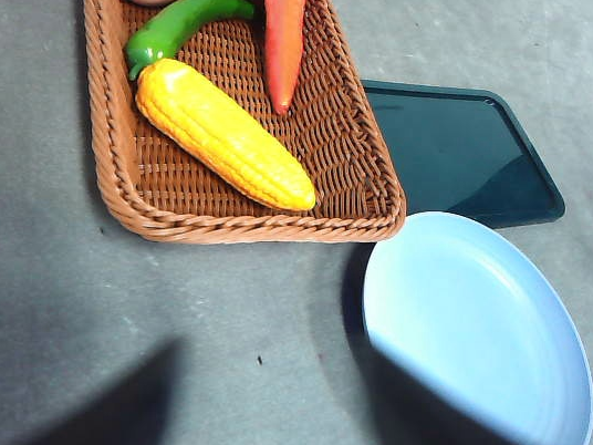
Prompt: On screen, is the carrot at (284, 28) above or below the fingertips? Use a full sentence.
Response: In the shot, the carrot at (284, 28) is above the fingertips.

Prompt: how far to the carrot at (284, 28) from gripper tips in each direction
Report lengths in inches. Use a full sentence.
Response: In the tool frame, the carrot at (284, 28) is offset from the fingertips by 0.4 inches to the right, 3.1 inches up and 12.9 inches forward.

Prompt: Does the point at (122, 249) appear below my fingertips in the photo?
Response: No.

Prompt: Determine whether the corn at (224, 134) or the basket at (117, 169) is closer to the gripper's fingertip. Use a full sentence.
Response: Checking the corn at (224, 134) against the basket at (117, 169), the one nearer my gripper is the basket.

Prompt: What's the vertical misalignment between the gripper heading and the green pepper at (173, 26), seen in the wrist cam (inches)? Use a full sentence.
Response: From the hand camera's perspective, the green pepper at (173, 26) is offset from the gripper centerline by 3.1 inches up.

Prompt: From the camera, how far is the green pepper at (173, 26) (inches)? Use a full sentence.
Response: In camera coordinates, the green pepper at (173, 26) has a depth of 14.5 inches.

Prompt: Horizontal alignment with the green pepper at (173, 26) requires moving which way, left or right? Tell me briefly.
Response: The green pepper at (173, 26) lies to the gripper's left.

